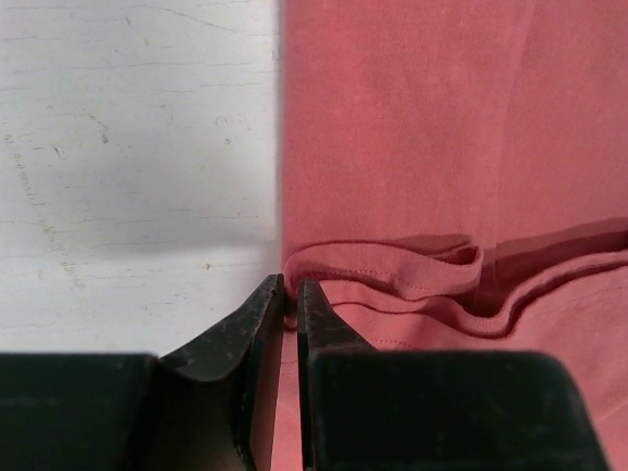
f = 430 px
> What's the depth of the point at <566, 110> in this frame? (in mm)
Approximately 166 mm
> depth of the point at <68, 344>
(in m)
Approximately 0.186 m
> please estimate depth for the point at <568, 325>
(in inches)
Approximately 7.6 in
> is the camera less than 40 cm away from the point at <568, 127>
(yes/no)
Yes
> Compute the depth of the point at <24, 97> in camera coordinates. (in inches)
Approximately 5.6 in
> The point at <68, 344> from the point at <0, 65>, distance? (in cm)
Approximately 11.5 cm
